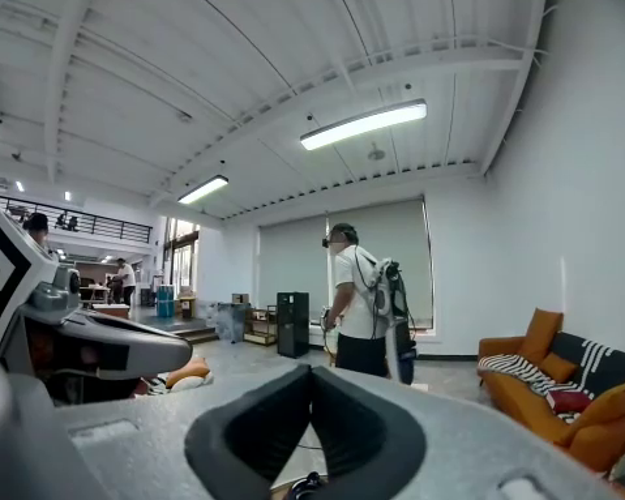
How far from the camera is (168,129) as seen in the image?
6.229 feet

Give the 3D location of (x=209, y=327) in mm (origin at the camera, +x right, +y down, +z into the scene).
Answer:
(-2435, 1785, 4113)

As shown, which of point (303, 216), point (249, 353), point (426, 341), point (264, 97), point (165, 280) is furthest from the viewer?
point (165, 280)

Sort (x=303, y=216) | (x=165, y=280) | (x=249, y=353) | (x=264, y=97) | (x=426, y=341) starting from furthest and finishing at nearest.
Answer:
(x=165, y=280)
(x=303, y=216)
(x=249, y=353)
(x=426, y=341)
(x=264, y=97)

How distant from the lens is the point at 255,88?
5.242 ft

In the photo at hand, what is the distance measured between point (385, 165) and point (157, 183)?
12.931ft

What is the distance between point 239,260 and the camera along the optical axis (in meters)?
4.575

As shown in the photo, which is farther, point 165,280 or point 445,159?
point 165,280

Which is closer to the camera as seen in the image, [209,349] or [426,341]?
[426,341]

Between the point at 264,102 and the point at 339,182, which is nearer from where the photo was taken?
the point at 264,102

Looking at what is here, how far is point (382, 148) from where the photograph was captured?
8.368 ft

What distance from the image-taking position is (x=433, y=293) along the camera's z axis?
2708 millimetres

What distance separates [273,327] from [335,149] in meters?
3.416

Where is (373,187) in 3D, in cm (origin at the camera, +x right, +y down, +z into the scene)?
(103.7, -107.1, 325.6)

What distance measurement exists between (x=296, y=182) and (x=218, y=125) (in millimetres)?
1648

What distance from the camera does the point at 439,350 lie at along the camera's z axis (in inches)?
97.28

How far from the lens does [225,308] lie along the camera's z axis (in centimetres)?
391.1

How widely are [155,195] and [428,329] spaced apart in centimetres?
538.5

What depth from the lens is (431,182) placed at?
2.925m

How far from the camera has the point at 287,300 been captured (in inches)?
123.97

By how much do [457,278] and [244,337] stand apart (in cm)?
409.2

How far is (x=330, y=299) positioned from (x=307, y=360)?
3.954 feet

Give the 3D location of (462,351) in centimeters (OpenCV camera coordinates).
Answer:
(223.2, 144.6, 229.5)
